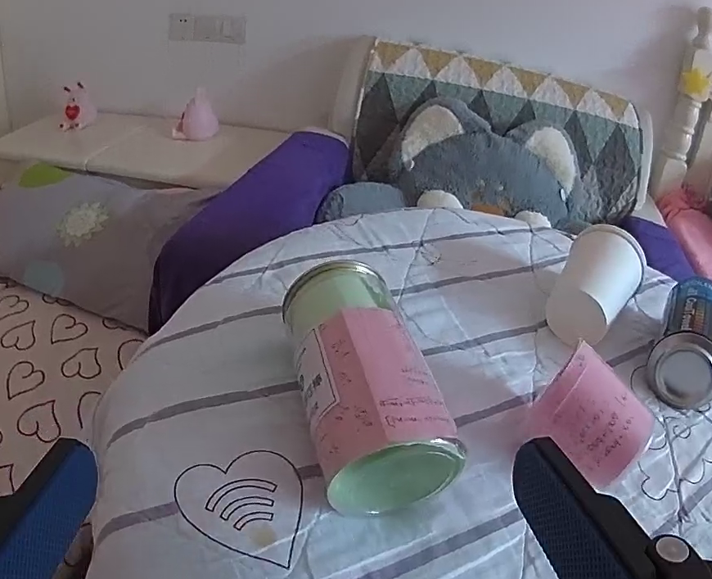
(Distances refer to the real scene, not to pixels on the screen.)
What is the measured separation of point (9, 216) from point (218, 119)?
2.224 ft

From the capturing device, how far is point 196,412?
10.46 inches

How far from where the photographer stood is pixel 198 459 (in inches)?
9.46

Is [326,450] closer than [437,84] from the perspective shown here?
Yes

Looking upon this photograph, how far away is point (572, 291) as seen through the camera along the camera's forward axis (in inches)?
13.65

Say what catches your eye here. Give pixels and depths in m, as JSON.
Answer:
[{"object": "white paper cup", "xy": [596, 282], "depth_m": 0.348}, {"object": "grey cat plush", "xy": [485, 168], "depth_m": 0.941}, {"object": "small pink cup", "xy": [596, 413], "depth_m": 0.239}, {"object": "tall green jar", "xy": [372, 386], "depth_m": 0.223}, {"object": "blue-topped metal can", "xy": [691, 344], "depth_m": 0.297}]

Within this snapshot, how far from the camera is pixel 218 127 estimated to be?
1.31 meters

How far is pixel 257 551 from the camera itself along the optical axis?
20.5 centimetres

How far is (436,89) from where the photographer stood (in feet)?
3.42

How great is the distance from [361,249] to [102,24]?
4.722ft

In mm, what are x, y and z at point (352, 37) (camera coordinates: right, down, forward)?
(3, -652, 1194)

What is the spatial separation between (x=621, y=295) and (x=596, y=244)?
0.156ft

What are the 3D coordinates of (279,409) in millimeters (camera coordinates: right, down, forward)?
(-43, 68, 278)

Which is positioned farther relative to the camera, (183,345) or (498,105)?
(498,105)

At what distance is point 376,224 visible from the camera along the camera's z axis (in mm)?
473

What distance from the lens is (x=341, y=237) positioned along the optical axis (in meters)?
0.45

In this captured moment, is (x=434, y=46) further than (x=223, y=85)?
No

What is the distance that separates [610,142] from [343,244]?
86.1 centimetres
